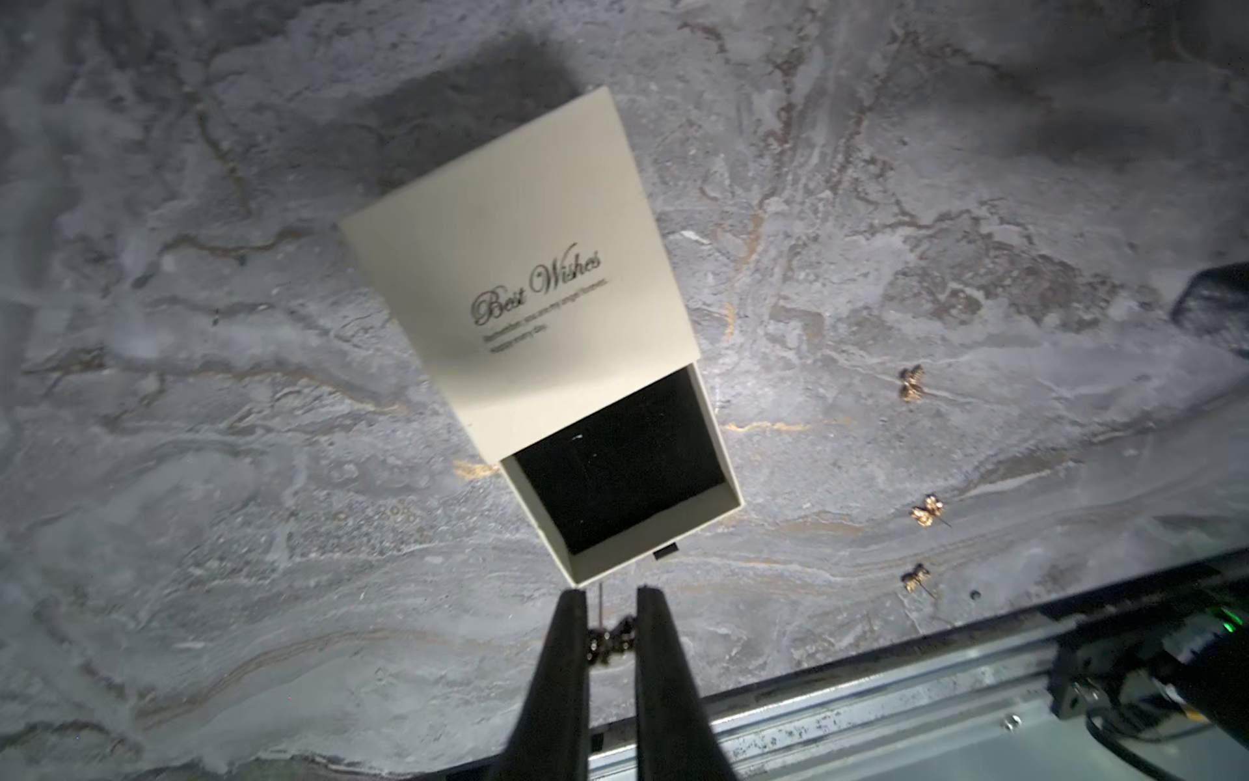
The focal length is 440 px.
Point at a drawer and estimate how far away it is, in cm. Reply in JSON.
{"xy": [622, 472], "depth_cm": 17.0}
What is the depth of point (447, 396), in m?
0.13
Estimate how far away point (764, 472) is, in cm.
20.6
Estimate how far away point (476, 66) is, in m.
0.14
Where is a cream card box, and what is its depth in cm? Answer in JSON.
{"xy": [533, 271], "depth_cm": 12.5}
